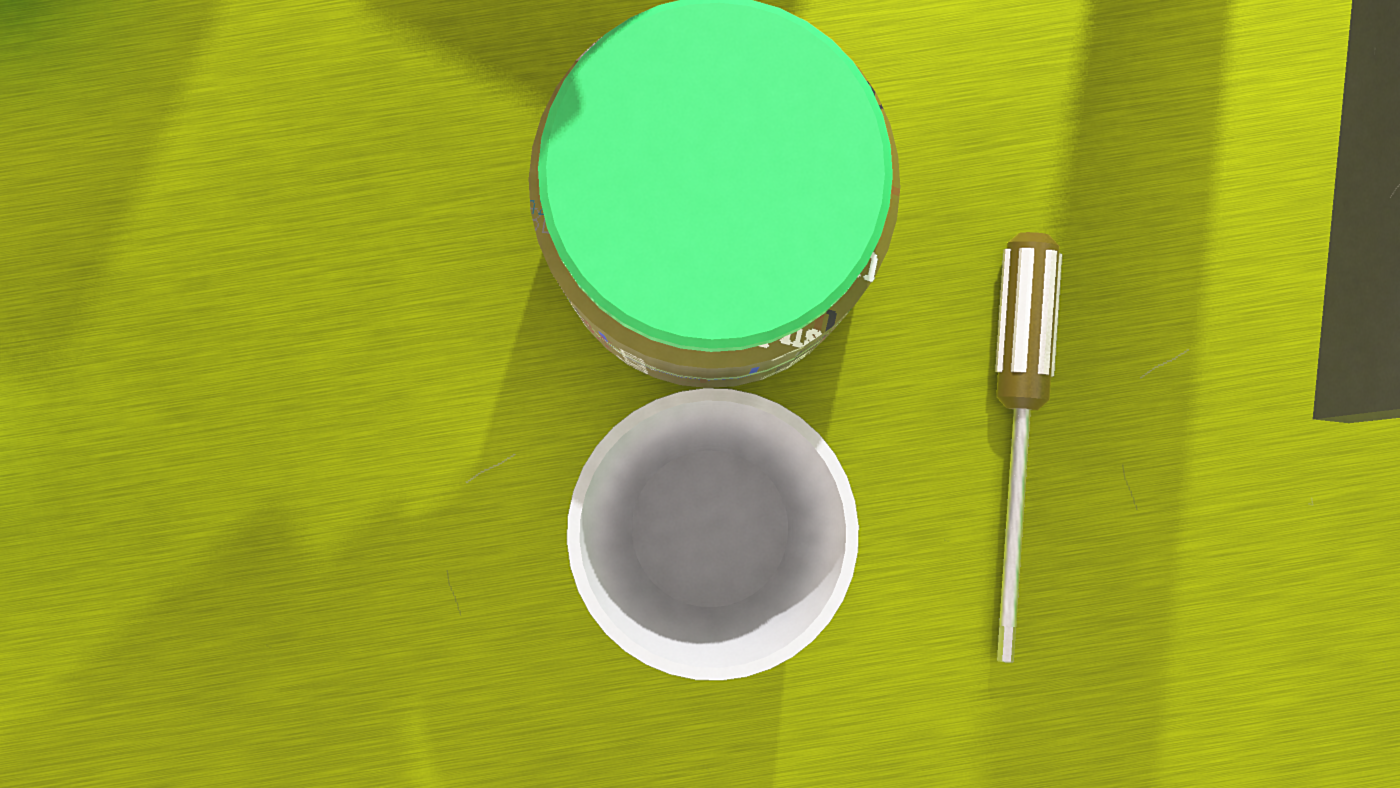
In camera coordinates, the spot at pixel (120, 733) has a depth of 60 cm.
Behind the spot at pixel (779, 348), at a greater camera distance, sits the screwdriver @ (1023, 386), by 8 cm.
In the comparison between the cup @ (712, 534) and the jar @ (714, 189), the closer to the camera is the jar.
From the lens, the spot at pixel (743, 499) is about 60 cm away.
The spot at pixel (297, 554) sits 60 cm from the camera.
